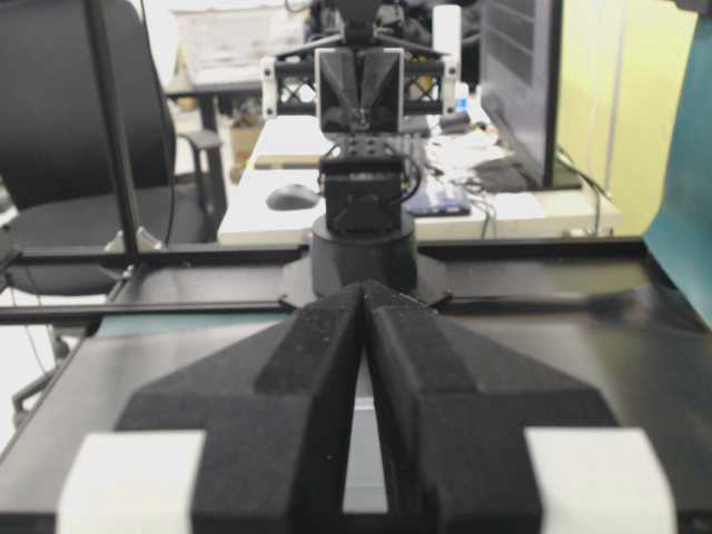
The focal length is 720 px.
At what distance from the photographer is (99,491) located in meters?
0.080

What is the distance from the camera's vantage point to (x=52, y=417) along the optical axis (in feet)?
1.917

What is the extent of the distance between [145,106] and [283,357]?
1.659 metres

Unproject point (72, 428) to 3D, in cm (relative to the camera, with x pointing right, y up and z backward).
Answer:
(-22.0, -11.9, -57.0)

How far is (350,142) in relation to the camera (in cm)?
67.1

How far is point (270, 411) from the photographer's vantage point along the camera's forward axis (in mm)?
88

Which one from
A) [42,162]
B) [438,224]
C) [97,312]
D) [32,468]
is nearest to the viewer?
[32,468]

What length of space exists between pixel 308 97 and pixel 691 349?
428 mm

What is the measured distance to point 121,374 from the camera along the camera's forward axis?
0.633 m

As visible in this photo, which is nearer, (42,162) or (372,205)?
(372,205)

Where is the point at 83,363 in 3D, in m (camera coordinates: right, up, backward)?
(-0.244, -0.078, -0.658)

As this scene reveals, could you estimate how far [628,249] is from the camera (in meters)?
0.874

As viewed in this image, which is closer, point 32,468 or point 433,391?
point 433,391

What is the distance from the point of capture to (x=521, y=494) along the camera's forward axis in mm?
77

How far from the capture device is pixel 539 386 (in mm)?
91

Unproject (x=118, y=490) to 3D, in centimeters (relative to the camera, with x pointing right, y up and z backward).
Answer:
(-2.6, -2.3, -7.9)

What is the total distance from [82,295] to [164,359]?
0.888 meters

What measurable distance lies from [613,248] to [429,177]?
46.4cm

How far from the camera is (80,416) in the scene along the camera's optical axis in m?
0.582

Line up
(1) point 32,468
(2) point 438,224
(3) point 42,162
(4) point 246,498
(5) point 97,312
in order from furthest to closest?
(3) point 42,162 > (2) point 438,224 > (5) point 97,312 > (1) point 32,468 > (4) point 246,498

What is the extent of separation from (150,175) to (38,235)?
0.997ft

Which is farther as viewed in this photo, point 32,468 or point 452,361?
point 32,468

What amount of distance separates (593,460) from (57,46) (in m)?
1.745
